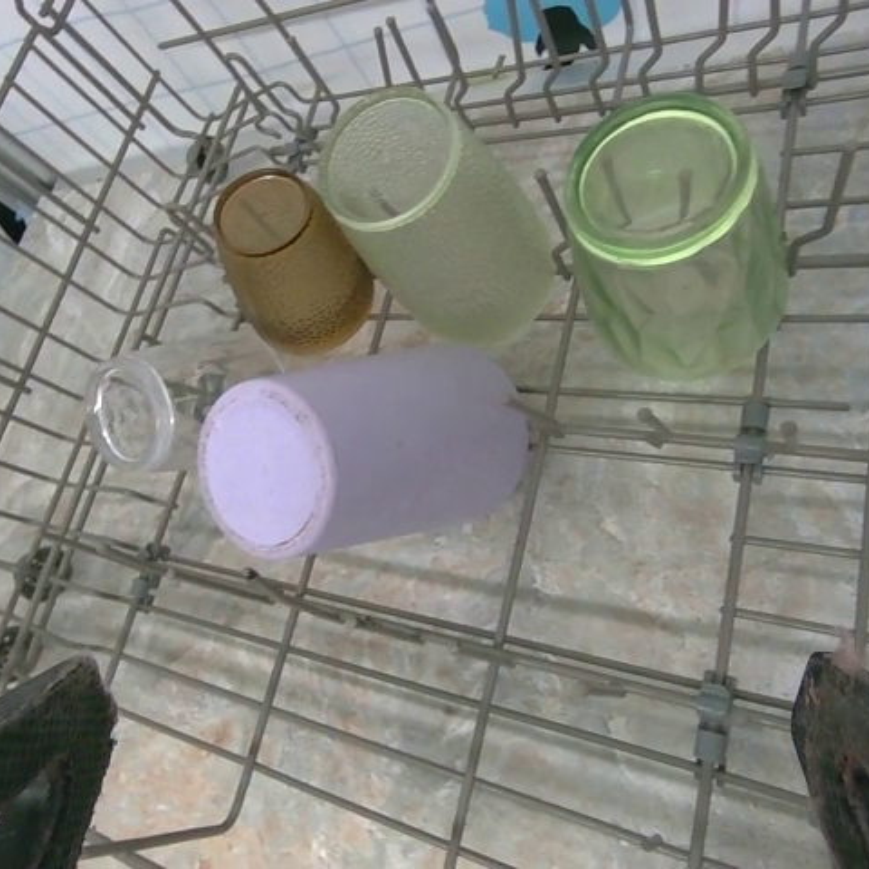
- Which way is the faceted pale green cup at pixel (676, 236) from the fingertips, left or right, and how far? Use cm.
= 7.4 to the right
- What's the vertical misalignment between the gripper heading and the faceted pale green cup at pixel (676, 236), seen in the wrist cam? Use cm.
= 3.1 up
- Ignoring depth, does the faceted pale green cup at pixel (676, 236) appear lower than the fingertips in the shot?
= no
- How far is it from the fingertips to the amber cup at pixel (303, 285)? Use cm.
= 27.8
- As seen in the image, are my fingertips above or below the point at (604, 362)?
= below
